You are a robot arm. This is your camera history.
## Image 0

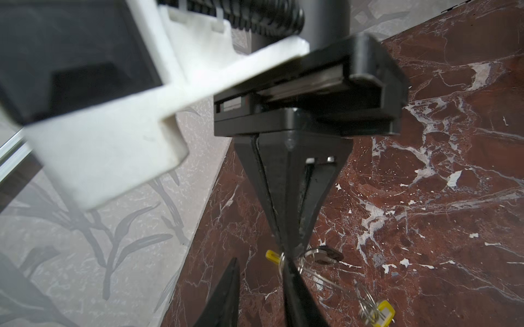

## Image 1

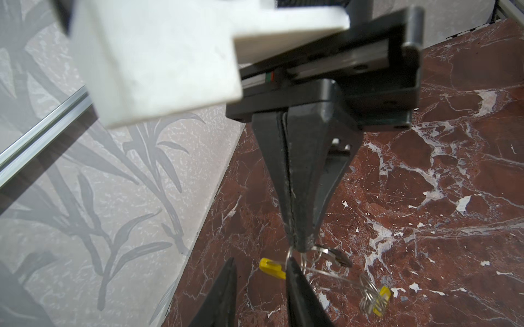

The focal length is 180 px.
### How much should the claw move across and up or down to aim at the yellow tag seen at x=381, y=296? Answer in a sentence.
Go 6.5 inches to the right and 6.9 inches down.

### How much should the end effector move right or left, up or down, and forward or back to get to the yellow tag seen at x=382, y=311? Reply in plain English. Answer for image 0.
Looks like 6.2 inches to the right, 6.9 inches down and 2.6 inches forward.

